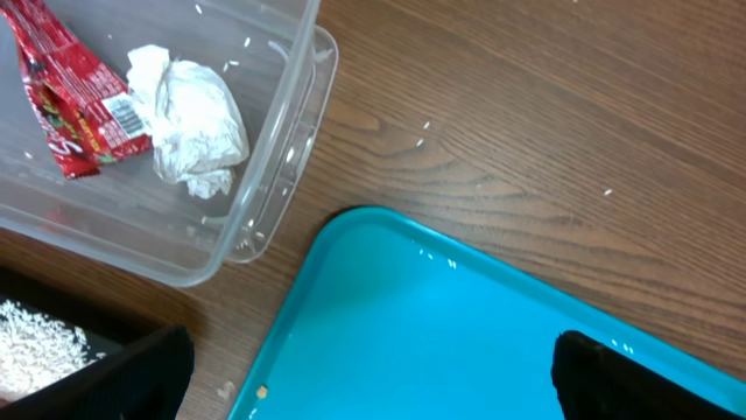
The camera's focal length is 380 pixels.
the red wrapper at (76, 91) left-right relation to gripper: Left.
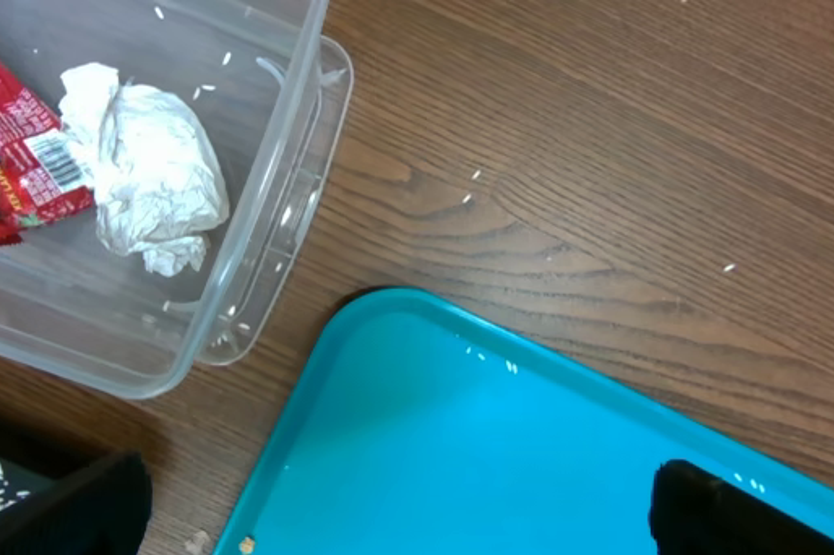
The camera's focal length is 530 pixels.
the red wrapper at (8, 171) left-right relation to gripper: Left.
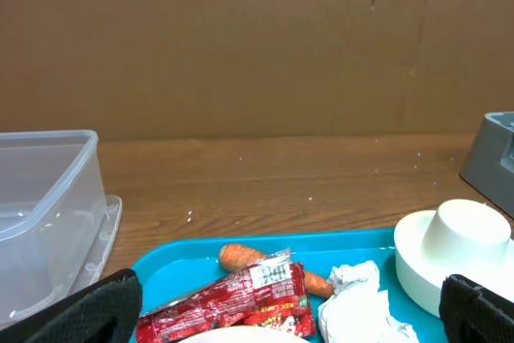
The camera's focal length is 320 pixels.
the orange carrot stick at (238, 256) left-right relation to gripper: Left.
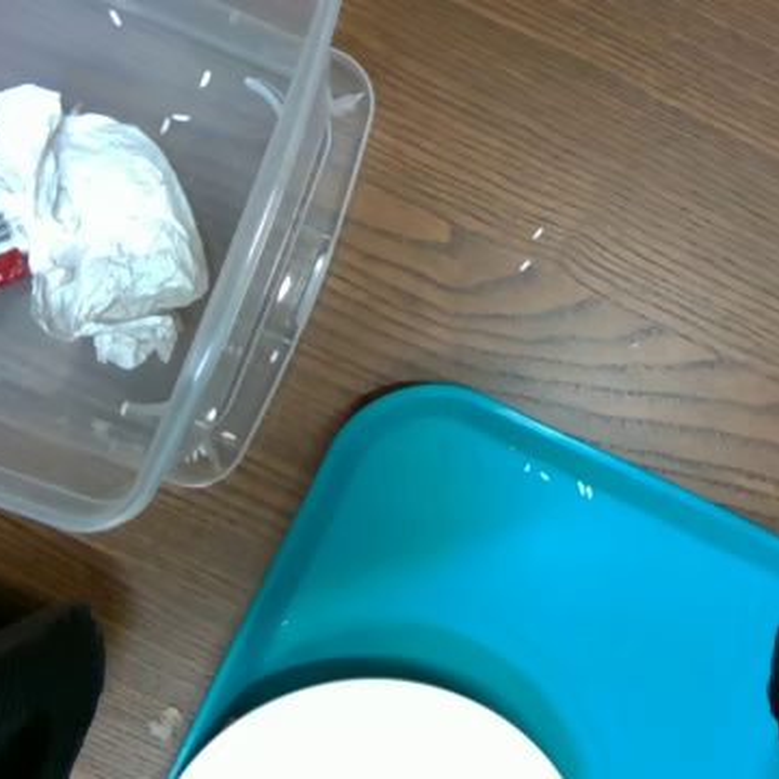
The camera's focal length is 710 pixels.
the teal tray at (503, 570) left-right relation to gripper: Right.
